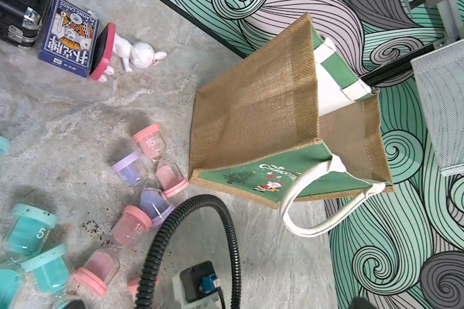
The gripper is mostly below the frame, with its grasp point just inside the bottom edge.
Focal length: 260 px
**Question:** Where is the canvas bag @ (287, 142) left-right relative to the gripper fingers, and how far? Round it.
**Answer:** 4 inches to the right

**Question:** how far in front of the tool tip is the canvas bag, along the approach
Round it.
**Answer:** About 9 inches

